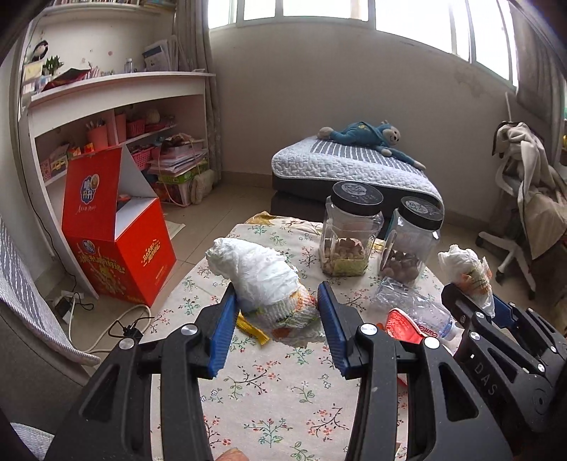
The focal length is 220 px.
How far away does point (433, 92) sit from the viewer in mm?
758

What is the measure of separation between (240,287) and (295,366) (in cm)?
23.0

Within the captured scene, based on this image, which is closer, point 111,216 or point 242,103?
point 111,216

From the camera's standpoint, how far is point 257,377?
0.251 m

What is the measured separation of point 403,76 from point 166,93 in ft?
3.821

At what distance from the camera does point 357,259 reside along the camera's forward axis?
1.268 feet

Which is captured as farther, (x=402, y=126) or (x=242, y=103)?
(x=242, y=103)

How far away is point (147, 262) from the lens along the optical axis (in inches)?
23.85

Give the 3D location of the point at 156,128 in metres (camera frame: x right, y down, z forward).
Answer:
(-0.679, -0.590, 0.973)

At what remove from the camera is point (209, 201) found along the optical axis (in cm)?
121.4

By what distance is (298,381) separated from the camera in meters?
0.249

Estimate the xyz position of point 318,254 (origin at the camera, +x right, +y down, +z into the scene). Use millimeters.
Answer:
(84, 42, 462)

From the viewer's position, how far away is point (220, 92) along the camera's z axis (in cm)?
107.9

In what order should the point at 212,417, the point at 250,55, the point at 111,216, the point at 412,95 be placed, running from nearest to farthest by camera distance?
the point at 212,417, the point at 111,216, the point at 412,95, the point at 250,55

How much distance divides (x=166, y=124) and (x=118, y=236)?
2.939 ft

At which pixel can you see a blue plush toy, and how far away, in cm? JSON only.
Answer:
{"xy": [365, 138], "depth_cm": 80.3}

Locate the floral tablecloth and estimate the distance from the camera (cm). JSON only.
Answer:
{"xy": [276, 390], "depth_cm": 23.7}

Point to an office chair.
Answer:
[506, 179]

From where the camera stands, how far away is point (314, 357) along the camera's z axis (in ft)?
0.914

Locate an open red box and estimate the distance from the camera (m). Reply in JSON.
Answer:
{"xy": [117, 231], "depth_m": 0.483}

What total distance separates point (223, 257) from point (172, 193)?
1.195 metres
